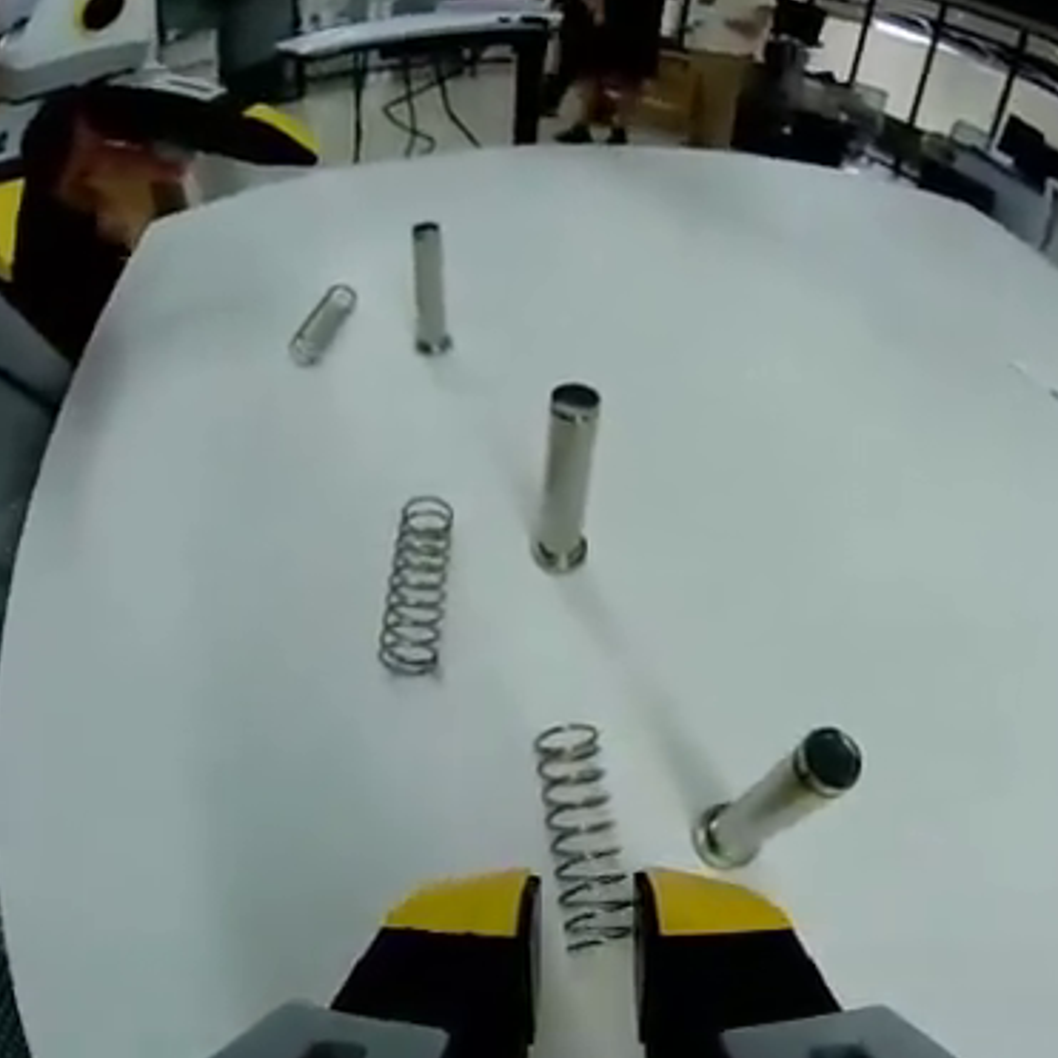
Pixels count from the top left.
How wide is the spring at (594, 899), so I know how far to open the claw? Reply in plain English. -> Width-wise, the spring at (594, 899) comes in at 1.6 centimetres.
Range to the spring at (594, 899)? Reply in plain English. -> The range from the camera to the spring at (594, 899) is 12.5 centimetres.
